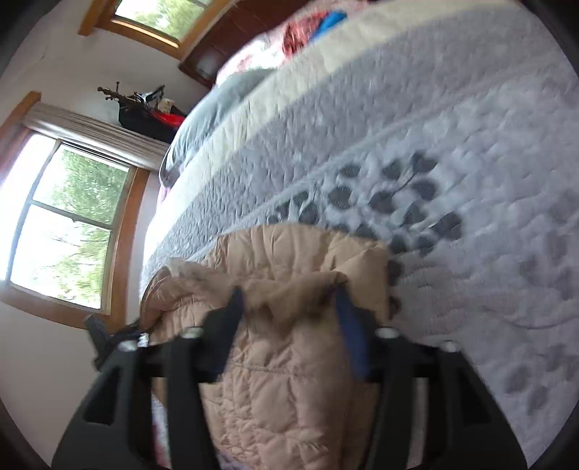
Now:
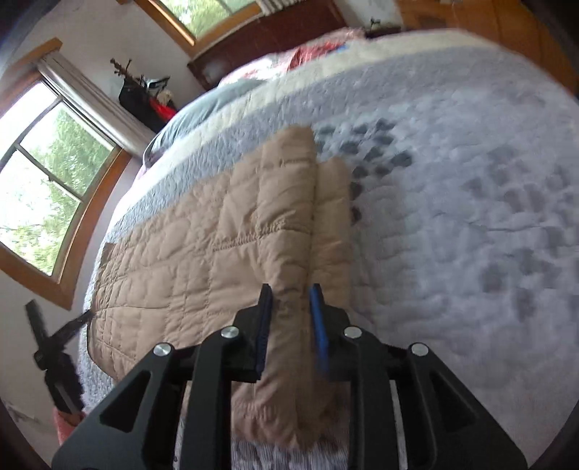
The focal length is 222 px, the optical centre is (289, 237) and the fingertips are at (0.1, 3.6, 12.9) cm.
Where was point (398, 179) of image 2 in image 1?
[444, 259]
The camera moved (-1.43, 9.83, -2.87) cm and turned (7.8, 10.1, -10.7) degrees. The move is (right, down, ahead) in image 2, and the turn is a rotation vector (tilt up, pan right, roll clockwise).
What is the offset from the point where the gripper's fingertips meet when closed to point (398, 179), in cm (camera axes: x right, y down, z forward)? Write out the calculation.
In image 1: (444, 259)
Lens distortion: too large to triangulate
Estimated depth ≈ 16.5 cm
Right of the camera ≈ 9.0 cm
Down from the camera ≈ -4.9 cm
Offset = (right, down, depth) - fingertips = (9.0, -4.9, 16.5) - (0.1, 3.6, 12.9) = (8.9, -8.5, 3.6) cm
Between the fingers? no
